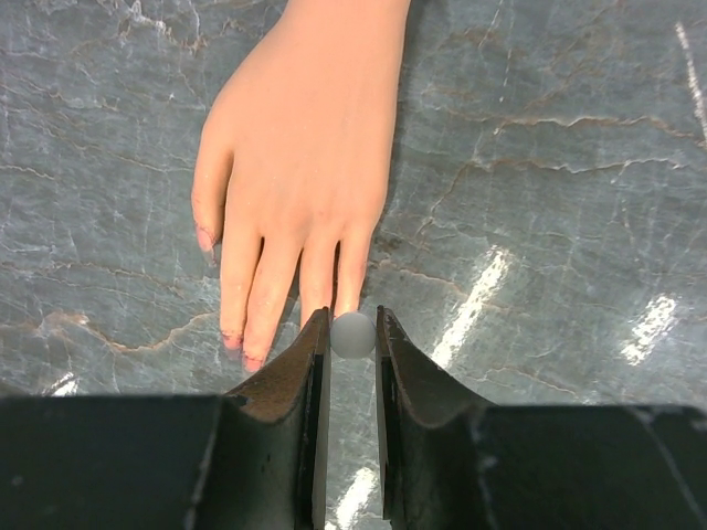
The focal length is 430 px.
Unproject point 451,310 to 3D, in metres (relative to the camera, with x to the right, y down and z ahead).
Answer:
(0.048, 0.023, 0.227)

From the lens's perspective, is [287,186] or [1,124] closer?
[287,186]

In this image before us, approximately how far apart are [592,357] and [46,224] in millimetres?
301

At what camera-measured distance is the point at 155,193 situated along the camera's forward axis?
223 millimetres

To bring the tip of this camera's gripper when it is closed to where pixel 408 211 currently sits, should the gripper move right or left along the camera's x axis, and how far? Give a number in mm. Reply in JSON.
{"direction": "right", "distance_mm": 26}

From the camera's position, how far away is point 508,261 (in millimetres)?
218

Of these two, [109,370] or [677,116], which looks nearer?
[677,116]

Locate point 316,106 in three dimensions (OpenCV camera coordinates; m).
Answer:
(-0.017, -0.063, 0.171)

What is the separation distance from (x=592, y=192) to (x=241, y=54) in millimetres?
181

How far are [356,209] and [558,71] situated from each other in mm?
113

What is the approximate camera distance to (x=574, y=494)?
0.03 metres

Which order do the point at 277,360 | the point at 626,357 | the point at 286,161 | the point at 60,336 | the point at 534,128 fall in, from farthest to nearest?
the point at 60,336 > the point at 626,357 > the point at 534,128 > the point at 286,161 > the point at 277,360

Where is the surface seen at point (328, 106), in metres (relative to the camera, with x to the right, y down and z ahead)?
(-0.012, -0.064, 0.171)

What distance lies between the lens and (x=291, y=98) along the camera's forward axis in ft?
0.56

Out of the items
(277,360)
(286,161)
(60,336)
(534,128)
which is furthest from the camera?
(60,336)

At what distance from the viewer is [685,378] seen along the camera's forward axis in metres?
0.23

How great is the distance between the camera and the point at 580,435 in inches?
1.29

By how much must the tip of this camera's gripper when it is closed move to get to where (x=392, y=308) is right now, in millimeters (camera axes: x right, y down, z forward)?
(19, 4, 79)

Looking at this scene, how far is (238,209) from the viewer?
0.623 ft

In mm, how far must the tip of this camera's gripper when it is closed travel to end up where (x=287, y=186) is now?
67

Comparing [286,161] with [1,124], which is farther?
[1,124]

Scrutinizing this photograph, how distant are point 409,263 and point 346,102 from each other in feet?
0.28

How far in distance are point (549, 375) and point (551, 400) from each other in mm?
15

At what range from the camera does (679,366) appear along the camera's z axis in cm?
22.5

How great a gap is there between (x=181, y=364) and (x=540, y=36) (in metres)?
0.25

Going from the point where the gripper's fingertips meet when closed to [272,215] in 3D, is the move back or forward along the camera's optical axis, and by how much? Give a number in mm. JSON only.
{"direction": "forward", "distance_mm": 38}

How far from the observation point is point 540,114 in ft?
0.66
